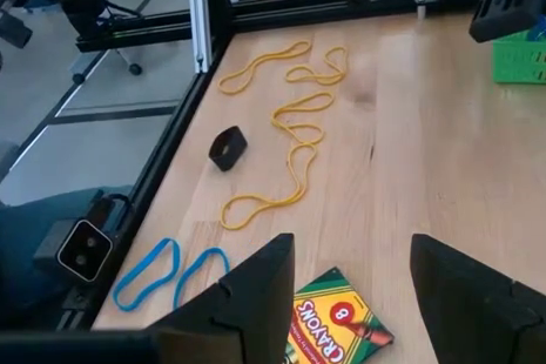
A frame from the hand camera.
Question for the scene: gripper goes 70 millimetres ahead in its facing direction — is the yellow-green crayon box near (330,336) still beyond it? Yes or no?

Yes

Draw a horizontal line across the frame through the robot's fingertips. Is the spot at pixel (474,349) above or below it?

Below

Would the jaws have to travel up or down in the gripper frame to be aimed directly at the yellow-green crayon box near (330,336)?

Down

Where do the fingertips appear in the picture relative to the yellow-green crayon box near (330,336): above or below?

Above

